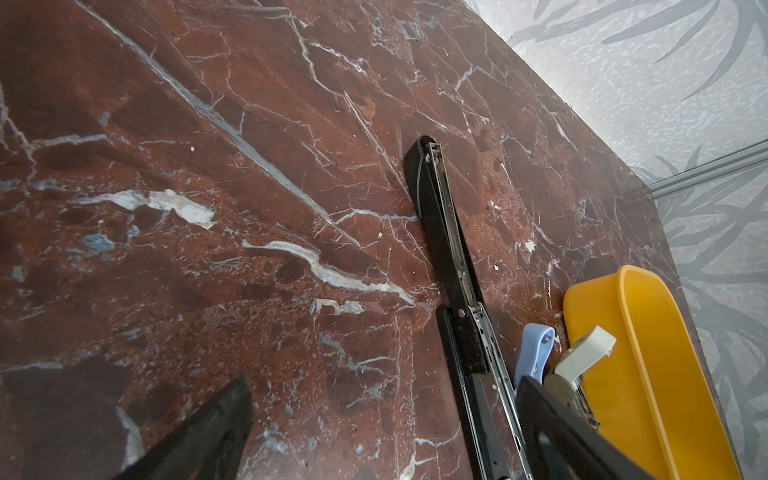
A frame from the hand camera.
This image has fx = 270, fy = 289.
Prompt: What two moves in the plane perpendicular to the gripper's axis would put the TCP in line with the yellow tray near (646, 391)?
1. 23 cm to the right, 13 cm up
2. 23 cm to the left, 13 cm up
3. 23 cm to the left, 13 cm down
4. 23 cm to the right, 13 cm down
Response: 4.

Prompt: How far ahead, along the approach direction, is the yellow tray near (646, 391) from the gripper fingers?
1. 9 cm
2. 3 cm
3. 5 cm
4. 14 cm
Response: 1.

